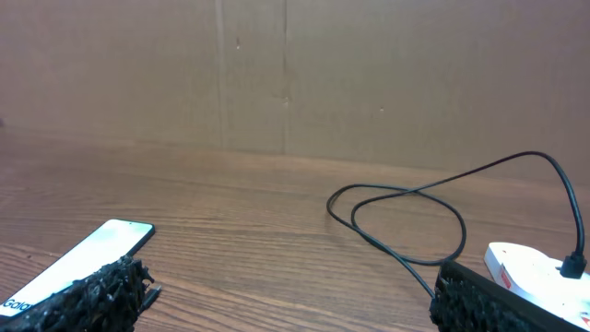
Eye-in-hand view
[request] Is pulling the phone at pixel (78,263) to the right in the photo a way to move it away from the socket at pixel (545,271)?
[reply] no
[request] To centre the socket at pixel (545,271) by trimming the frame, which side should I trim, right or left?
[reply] left
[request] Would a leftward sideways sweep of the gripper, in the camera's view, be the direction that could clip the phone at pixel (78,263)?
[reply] yes
